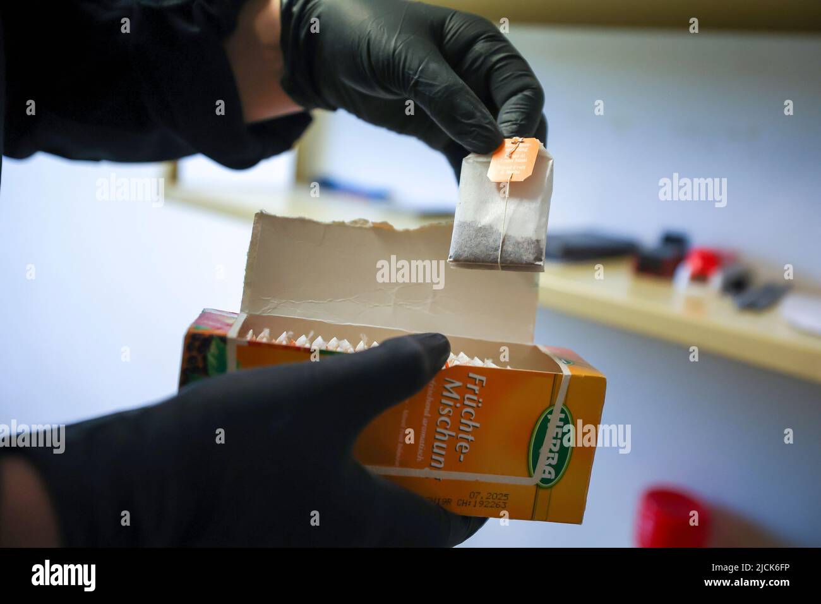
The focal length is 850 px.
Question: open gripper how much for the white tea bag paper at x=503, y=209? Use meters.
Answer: 0.041 m

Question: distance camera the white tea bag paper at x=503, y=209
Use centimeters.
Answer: 38.1 cm

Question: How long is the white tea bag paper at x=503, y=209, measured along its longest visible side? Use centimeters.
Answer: 6.1 cm

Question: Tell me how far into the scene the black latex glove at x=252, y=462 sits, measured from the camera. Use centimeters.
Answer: 34.9 cm

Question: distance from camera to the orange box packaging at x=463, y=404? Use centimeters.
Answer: 37.1 cm

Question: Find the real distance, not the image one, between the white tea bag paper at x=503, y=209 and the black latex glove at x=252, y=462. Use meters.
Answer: 0.155 m

